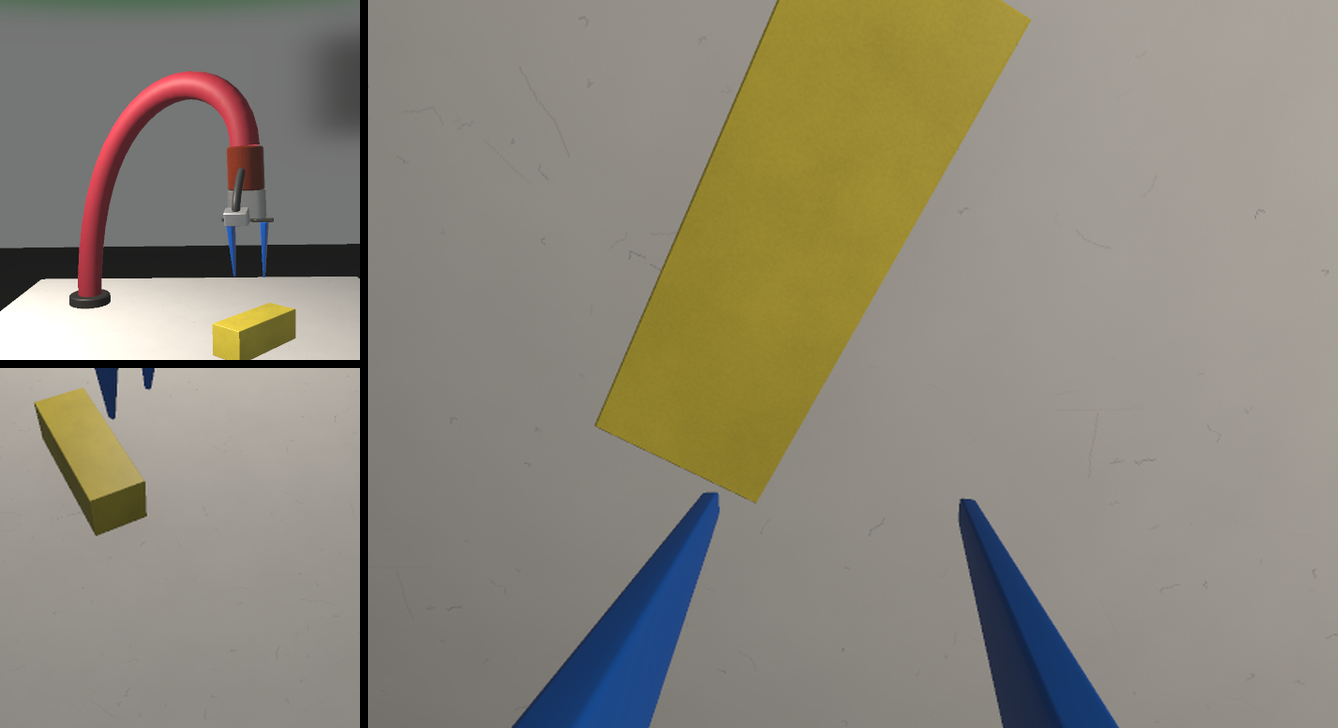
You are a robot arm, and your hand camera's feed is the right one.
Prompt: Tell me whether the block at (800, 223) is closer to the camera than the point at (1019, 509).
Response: Yes

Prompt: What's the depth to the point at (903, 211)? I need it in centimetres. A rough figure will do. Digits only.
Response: 15

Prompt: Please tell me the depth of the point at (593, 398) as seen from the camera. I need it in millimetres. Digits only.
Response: 228

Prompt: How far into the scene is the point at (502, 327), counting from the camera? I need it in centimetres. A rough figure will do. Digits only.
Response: 22

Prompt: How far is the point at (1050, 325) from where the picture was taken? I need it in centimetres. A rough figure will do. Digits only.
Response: 21

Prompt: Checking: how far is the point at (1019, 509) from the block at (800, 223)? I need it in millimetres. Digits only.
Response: 155

